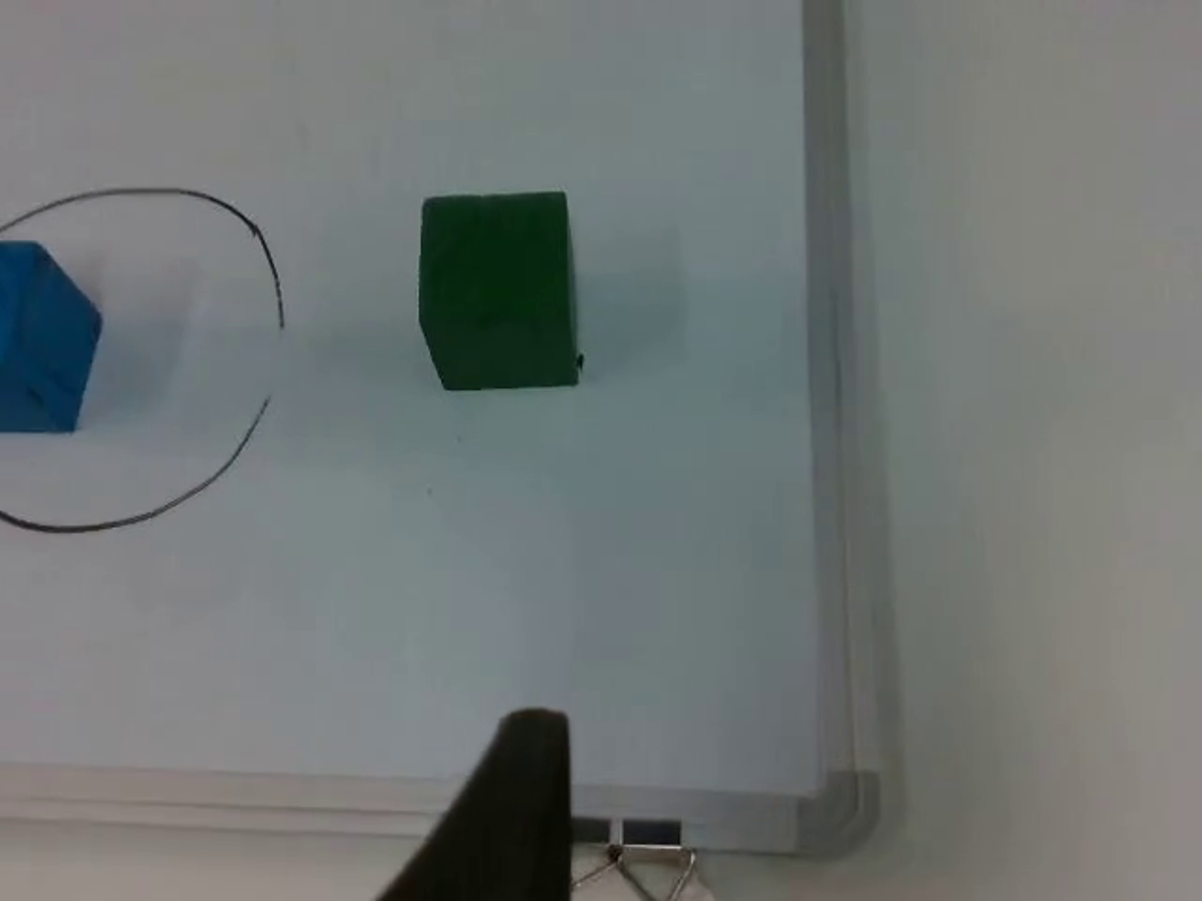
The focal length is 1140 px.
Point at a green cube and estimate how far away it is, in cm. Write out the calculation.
Pixel: (500, 291)
Endpoints: (494, 194), (502, 387)
Span in the image = sqrt((502 - 494)^2 + (387 - 194)^2) = 193 px
True span ≈ 6.6 cm
Depth = focal length * true span / span in the image = 1140 * 6.6 / 193 = 39.0 cm
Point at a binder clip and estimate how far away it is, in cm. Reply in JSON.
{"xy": [641, 858], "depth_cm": 34.0}
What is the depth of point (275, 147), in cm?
45.9
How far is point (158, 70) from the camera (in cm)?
48.1
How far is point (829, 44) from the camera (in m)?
0.46
